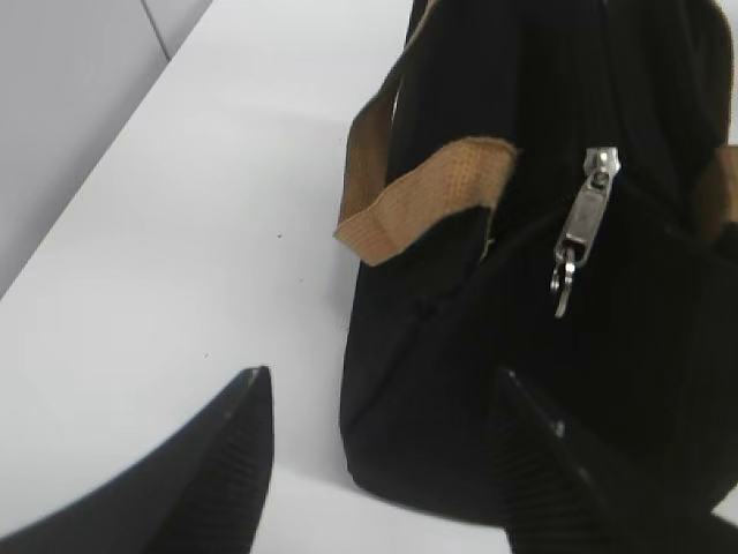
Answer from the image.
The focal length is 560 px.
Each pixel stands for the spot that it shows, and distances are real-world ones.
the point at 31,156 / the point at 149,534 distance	37.0 cm
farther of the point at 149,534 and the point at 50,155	the point at 50,155
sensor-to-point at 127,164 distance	38.5 cm
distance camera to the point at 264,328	31.7 cm
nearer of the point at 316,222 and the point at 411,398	the point at 411,398
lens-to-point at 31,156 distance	36.4 cm
